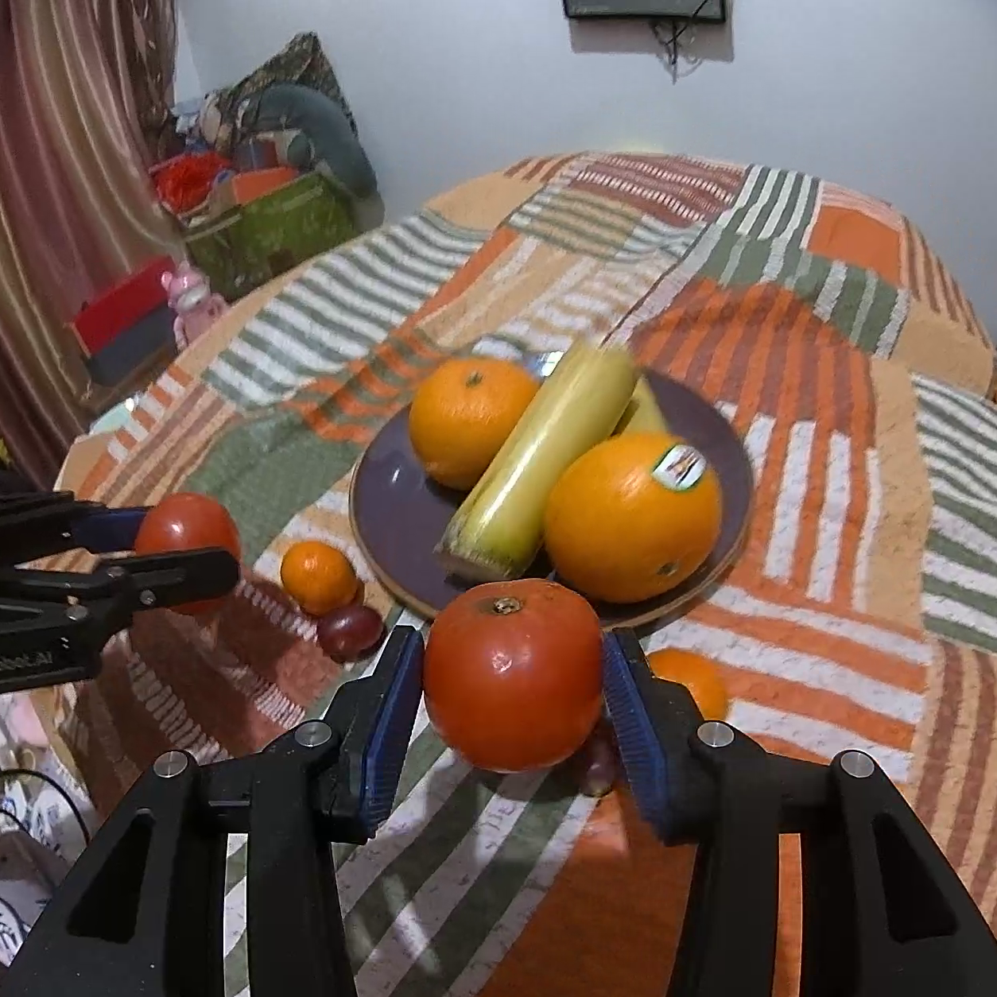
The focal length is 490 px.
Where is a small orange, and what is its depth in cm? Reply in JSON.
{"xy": [467, 405], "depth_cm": 21.0}
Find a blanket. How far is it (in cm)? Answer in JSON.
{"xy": [901, 611], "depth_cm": 16.8}
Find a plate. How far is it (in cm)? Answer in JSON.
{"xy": [401, 514], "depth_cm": 22.8}
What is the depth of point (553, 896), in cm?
11.0
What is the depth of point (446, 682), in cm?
10.8
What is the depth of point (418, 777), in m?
0.148
